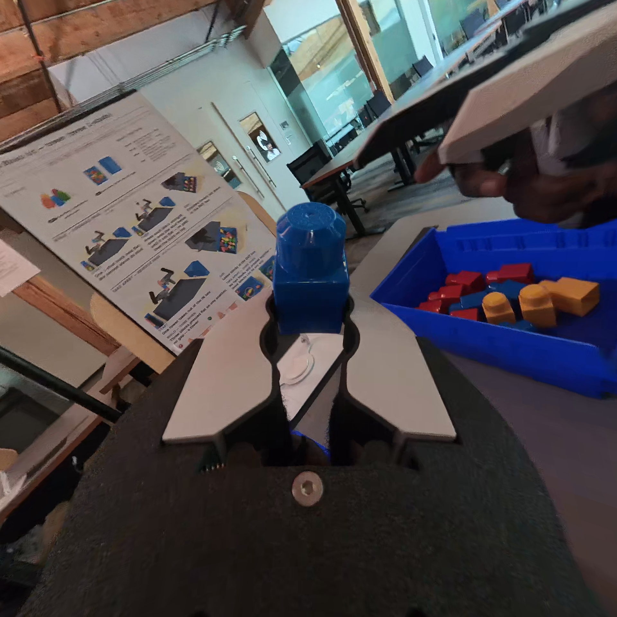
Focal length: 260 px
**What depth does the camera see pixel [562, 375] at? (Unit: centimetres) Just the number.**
27.0

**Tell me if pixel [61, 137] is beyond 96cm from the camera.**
no

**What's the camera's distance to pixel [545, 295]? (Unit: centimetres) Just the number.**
32.3

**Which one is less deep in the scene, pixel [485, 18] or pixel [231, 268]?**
pixel [231, 268]

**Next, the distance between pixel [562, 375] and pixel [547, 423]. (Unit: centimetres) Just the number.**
5.3

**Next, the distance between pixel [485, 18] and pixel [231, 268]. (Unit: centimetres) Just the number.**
703.9

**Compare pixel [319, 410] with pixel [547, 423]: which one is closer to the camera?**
pixel [547, 423]

